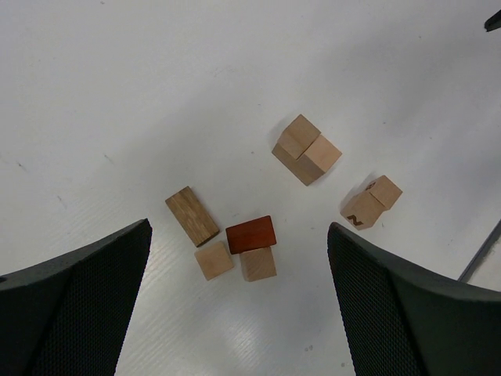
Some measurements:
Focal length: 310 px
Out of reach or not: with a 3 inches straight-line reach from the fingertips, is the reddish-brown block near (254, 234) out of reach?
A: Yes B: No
A

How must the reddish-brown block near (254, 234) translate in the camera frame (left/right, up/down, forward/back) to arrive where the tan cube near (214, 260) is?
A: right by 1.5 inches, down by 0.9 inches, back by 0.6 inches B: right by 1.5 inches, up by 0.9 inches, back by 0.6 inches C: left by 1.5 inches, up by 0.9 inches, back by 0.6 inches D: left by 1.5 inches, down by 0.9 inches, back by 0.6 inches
D

